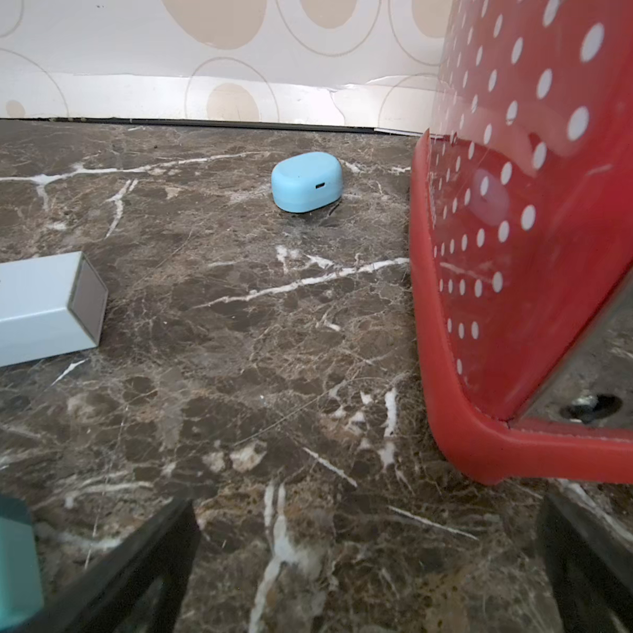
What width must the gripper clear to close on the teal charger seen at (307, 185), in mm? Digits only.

55

